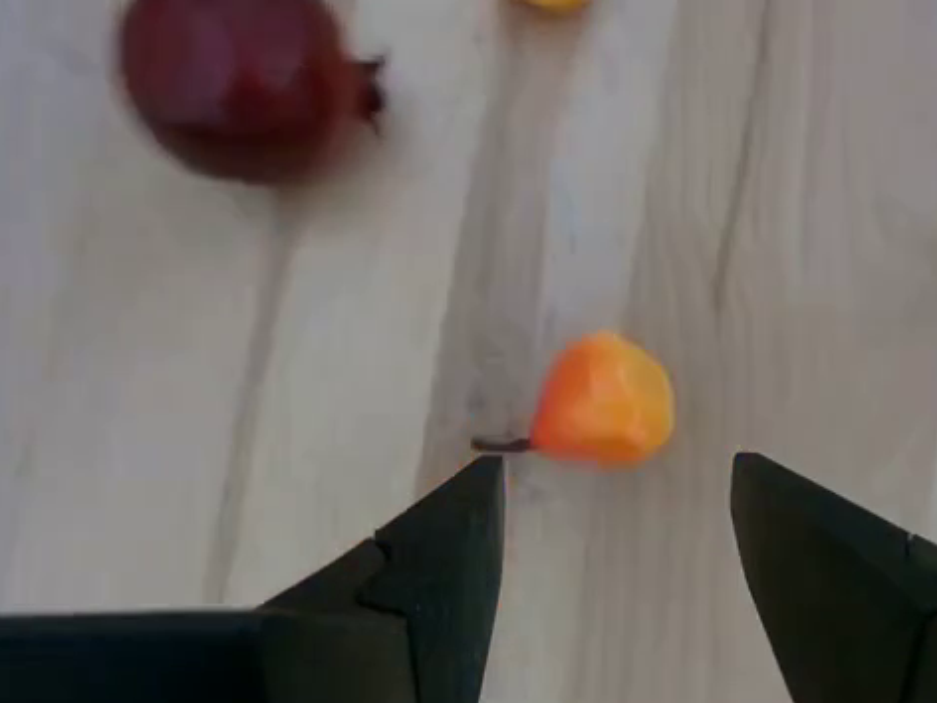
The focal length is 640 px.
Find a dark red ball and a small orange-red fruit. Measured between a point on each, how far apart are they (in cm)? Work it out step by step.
Dark red ball: at (243, 84), depth ≈ 12.4 cm
Small orange-red fruit: at (600, 404), depth ≈ 14.8 cm
Gap in the image plane ≈ 9.5 cm
Depth gap = 14.8 − 12.4 = 2.4 cm
Total distance = √(gap in the image plane² + depth gap²) = √(9.5² + 2.4²) = 9.8 cm
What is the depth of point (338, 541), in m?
0.161
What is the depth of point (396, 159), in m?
0.167
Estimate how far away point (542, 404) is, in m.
0.156
